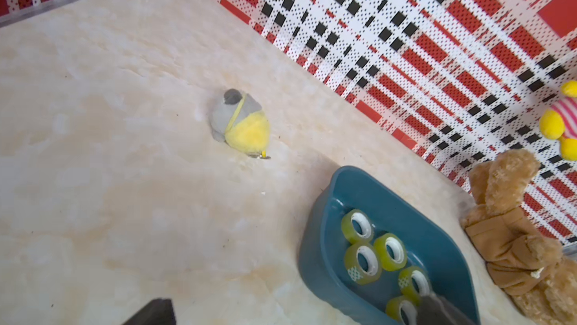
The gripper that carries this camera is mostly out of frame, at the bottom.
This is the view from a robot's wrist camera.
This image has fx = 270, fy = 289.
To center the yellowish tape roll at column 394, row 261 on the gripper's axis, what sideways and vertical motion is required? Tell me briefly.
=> Go 141 millimeters right and 200 millimeters down.
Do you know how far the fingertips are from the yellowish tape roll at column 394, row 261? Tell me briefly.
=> Roughly 324 millimeters.
